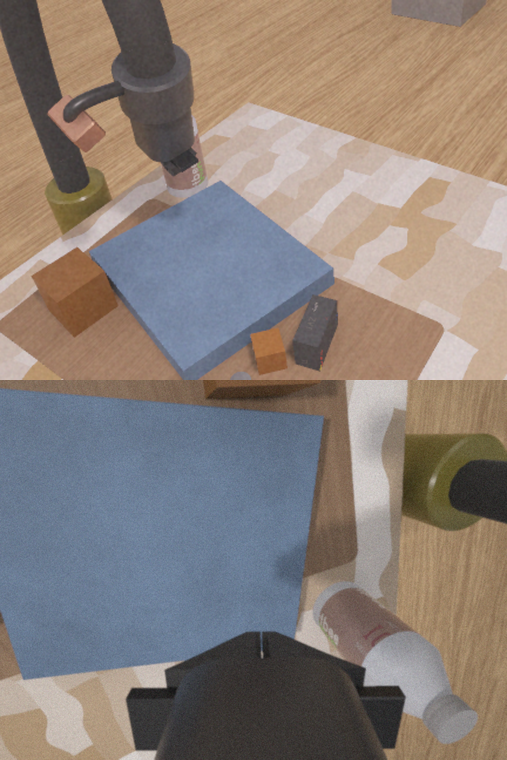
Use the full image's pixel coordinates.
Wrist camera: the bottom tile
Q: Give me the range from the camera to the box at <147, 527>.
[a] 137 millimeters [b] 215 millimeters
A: b
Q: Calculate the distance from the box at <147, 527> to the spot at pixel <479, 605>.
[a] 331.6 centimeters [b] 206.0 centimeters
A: b
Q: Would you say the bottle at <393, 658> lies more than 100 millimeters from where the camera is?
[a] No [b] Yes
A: b
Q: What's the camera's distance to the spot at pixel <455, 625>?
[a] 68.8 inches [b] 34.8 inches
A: a
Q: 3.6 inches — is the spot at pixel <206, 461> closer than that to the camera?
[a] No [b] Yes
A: a
